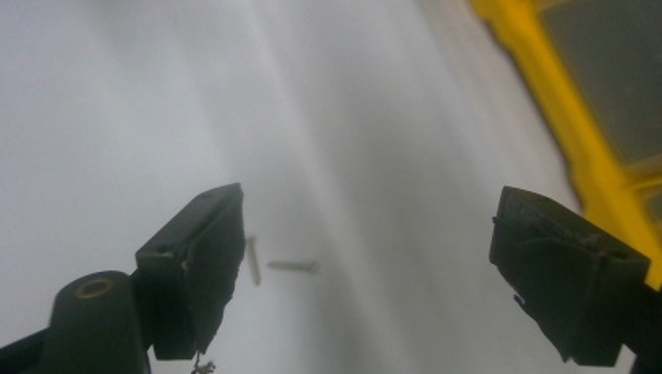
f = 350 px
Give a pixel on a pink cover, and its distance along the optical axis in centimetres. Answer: No pink cover in view, so I can't say.
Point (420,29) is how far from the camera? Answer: 22.1cm
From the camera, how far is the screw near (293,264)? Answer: 18.2cm
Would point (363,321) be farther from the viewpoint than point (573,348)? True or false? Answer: True
